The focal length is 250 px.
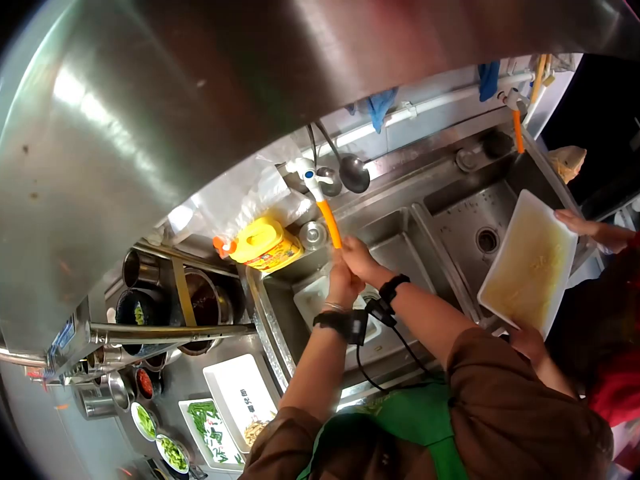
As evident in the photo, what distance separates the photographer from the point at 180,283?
20.25 inches

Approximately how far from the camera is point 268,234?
57.2cm

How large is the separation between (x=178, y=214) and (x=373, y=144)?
48.2 centimetres

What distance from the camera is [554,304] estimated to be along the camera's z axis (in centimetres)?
38.5

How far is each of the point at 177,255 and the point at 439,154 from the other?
2.596ft

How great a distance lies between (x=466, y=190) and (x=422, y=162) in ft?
1.458

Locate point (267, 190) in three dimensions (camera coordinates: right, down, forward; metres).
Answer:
(-0.108, -0.102, 0.491)

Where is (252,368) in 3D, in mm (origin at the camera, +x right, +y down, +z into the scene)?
(-218, 400, 678)

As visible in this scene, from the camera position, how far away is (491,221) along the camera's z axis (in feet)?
2.603

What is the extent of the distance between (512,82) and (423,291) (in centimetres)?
63.4

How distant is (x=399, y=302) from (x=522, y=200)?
0.438 m

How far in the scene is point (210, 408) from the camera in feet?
2.399

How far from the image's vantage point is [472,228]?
2.763 ft

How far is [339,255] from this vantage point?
549mm

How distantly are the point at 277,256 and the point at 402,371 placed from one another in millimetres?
490

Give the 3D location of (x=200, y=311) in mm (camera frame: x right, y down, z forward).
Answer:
(-452, 267, 821)

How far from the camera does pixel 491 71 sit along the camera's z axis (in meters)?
0.343

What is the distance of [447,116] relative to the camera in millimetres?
577
